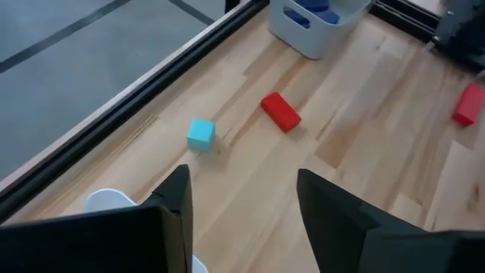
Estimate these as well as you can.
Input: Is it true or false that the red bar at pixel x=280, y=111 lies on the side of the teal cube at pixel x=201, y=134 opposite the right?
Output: False
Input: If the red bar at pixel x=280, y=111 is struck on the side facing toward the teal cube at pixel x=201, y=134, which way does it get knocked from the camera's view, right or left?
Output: Right
